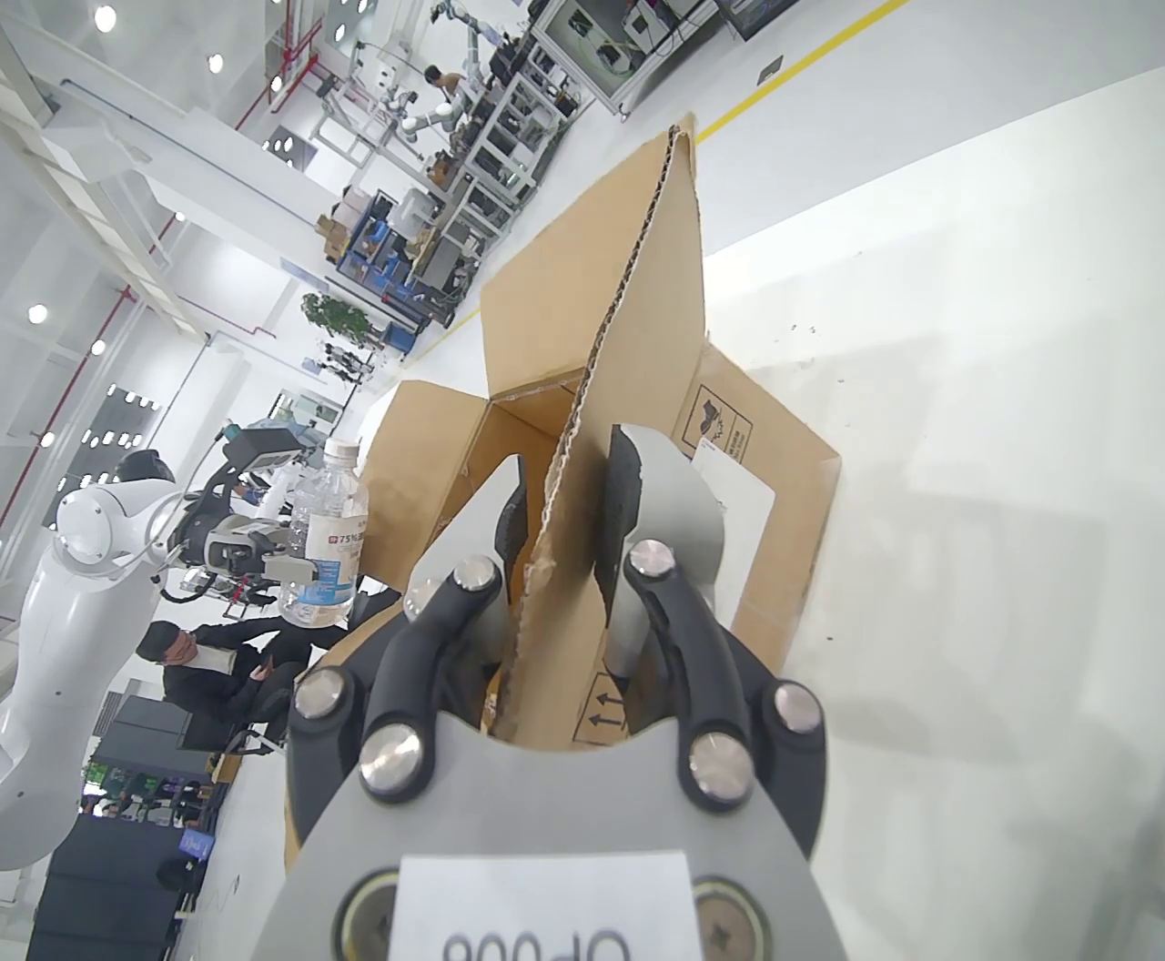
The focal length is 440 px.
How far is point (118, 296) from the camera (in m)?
5.319
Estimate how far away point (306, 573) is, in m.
0.384
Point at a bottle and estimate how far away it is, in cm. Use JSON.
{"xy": [329, 501], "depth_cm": 38.7}
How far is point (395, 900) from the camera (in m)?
0.046
